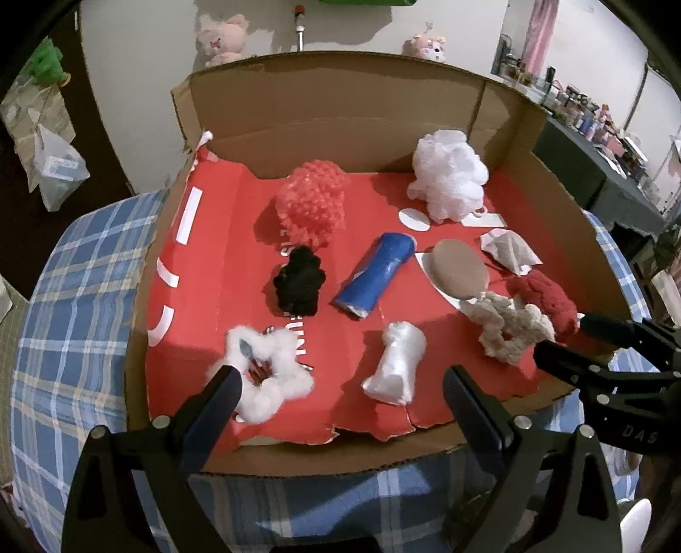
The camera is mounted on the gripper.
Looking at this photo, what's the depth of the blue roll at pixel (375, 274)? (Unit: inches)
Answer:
7 in
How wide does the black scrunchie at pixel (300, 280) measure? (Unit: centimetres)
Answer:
3 cm
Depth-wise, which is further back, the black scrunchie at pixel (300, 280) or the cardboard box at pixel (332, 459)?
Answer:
The black scrunchie
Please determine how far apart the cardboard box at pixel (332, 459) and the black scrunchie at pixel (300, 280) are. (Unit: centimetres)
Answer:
11 cm
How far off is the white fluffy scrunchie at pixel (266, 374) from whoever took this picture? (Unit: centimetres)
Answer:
15 cm
